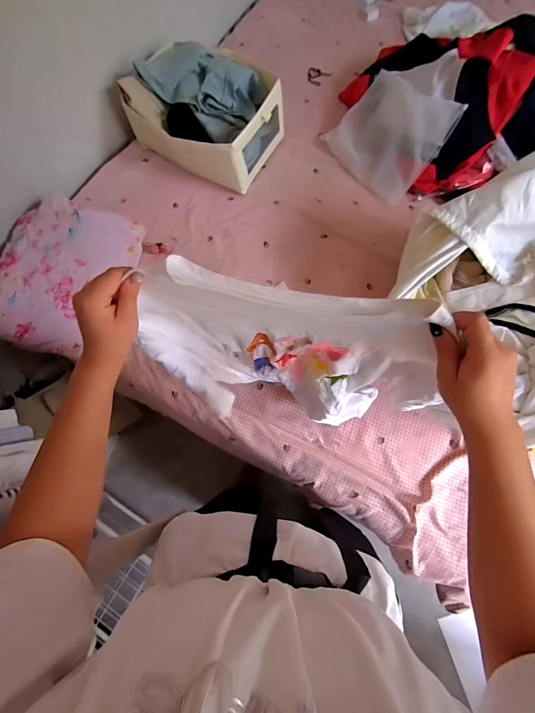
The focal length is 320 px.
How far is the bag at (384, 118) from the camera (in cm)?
91.3
